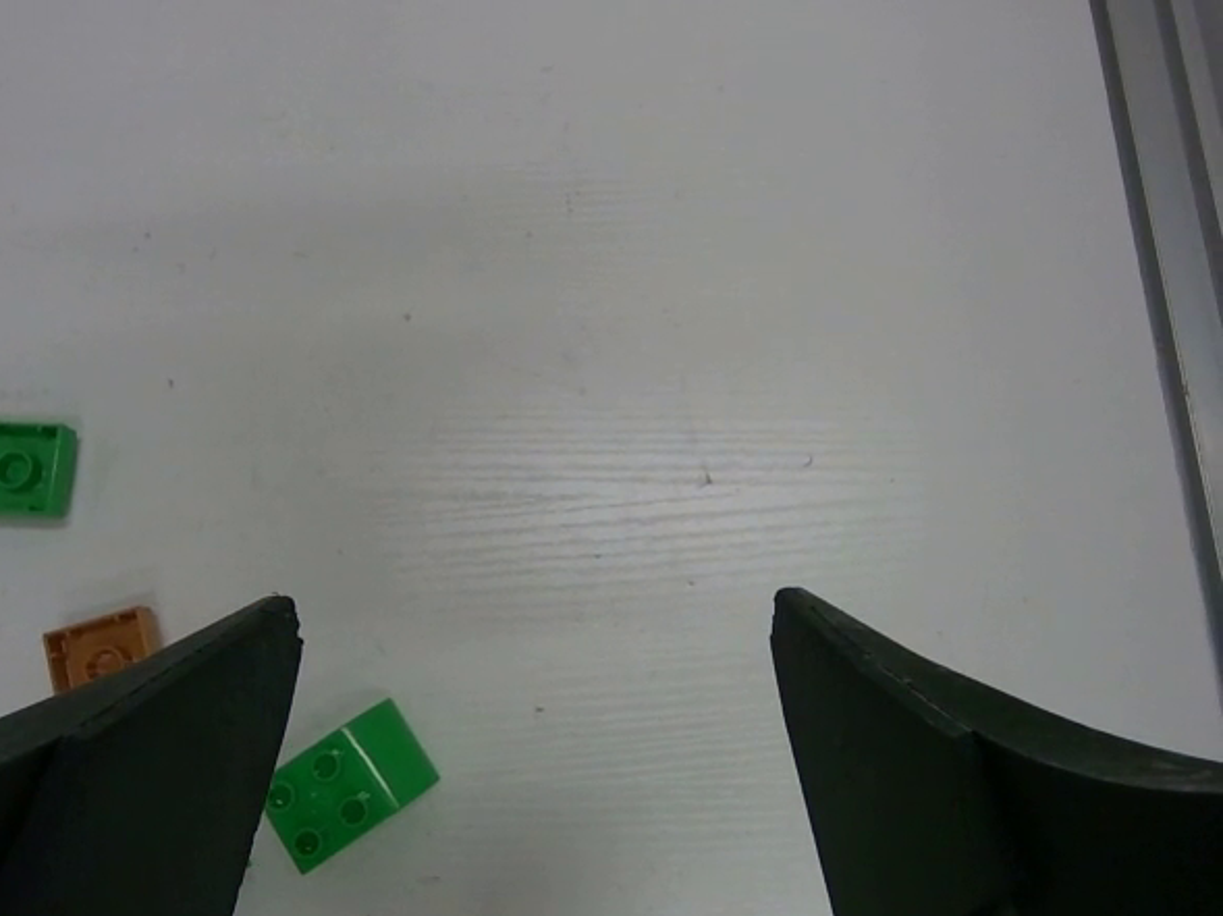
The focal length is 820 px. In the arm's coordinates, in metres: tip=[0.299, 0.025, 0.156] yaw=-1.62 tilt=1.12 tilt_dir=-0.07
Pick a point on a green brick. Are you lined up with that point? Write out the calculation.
Green brick: at (351, 779)
Where the gripper would land if it went straight down: (535, 657)
Gap right in the picture ≈ -0.056 m
Gap up in the picture ≈ -0.038 m
Picture right, in the arm's axes = (cos(yaw), sin(yaw)) = (cos(-1.62), sin(-1.62)) = (-0.049, -0.999)
Picture up, in the arm's axes = (-sin(yaw), cos(yaw)) = (0.999, -0.049)
Move = gap right × picture right + gap up × picture up = -0.056 × (-0.049, -0.999) + (-0.038) × (0.999, -0.049) = (-0.035, 0.058) m
New position = tip + move = (0.299, 0.025) + (-0.035, 0.058) = (0.264, 0.083) m
Distance to move = √((-0.035)² + 0.058²) = 0.068 m
Lined up (within 0.02 m)? 0.068 ≥ 0.02, so no
